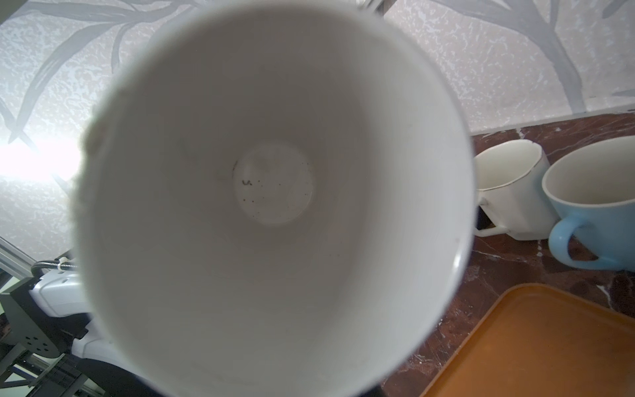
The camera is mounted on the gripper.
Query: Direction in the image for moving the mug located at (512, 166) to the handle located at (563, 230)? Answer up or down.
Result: down
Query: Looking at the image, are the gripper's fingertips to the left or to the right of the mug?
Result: left
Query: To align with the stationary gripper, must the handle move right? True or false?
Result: false
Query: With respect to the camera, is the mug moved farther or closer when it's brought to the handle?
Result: closer
